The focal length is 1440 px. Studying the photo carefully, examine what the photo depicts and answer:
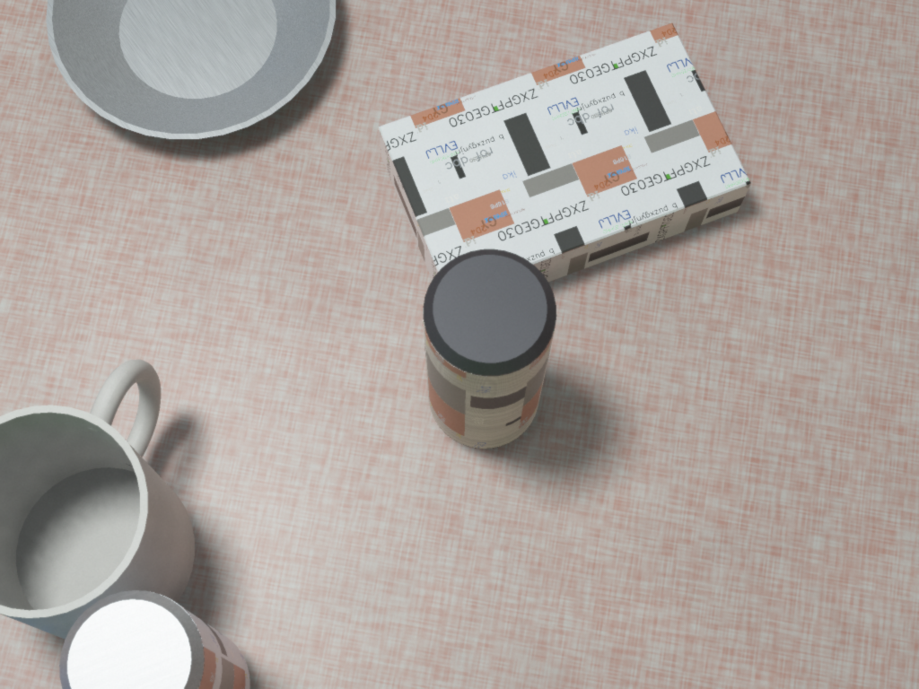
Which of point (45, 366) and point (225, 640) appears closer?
point (225, 640)

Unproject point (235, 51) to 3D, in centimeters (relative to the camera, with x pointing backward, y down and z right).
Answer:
(-74.6, -15.1, -11.6)

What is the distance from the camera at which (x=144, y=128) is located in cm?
71.1

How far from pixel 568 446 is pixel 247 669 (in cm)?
18.1

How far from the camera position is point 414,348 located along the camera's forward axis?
0.703 meters

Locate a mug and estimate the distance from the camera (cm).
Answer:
[86, 508], 67.5 cm

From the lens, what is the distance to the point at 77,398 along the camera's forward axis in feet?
2.280

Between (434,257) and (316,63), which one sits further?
(316,63)

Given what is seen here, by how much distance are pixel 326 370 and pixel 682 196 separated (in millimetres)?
191

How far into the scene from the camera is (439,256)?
678 mm

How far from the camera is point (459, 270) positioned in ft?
1.878

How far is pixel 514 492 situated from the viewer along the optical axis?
2.238 ft

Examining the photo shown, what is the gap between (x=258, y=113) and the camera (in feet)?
2.343

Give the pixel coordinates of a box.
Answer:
[568, 161]

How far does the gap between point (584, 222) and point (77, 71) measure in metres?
0.266

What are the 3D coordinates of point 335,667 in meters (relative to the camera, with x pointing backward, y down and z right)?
(-0.658, 0.147, -0.057)

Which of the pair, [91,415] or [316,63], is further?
[316,63]

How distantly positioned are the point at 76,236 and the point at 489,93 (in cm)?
21.7

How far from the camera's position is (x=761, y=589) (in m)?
0.669
